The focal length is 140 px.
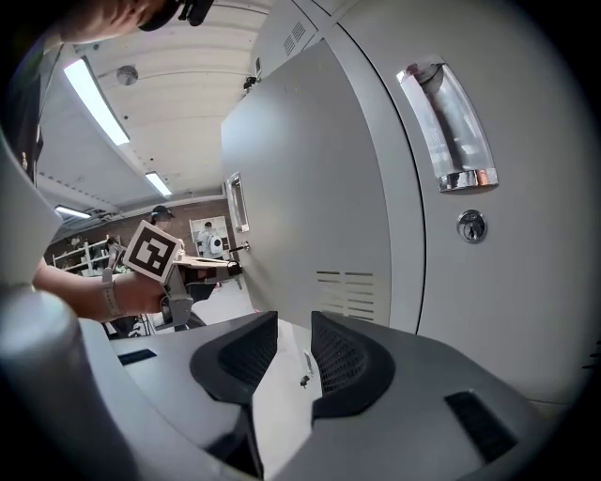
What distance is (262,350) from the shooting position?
77mm

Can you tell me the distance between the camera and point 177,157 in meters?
1.823

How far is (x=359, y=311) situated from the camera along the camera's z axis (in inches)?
5.88

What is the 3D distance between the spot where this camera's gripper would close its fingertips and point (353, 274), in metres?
0.080

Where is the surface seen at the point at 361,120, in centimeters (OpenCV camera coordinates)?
(5.8, -11.2, 10.2)

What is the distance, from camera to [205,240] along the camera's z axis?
3.142 m

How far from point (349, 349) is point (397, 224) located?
9.8cm

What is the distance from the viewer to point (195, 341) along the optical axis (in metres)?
0.047

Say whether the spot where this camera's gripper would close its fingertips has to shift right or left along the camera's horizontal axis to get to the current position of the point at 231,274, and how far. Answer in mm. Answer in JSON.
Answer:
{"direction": "left", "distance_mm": 116}

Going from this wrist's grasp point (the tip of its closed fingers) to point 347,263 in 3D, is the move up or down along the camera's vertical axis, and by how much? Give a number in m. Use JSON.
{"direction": "up", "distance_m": 0.029}

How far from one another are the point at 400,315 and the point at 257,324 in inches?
4.97

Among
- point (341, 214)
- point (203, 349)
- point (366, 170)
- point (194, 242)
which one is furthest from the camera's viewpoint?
point (194, 242)

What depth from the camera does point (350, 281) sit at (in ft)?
0.495

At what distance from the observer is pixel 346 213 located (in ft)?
0.455

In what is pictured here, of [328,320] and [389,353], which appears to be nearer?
[389,353]

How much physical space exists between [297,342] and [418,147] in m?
0.489

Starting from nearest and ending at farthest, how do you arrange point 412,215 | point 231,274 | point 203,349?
point 203,349 → point 412,215 → point 231,274

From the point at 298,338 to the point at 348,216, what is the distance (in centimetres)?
38.2

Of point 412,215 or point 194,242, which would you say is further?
point 194,242

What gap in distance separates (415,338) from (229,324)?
0.101 m

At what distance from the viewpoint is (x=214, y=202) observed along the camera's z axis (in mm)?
3364

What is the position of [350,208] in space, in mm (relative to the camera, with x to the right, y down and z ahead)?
(51, -33, 134)

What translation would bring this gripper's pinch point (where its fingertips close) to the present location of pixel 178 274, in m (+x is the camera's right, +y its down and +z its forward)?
(-0.161, -0.006, 0.055)

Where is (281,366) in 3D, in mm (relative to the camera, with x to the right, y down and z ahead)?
(-160, 1132, 1032)

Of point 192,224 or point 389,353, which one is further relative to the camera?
point 192,224

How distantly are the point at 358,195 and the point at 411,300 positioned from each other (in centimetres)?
10.6

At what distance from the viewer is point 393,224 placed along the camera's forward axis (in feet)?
0.344
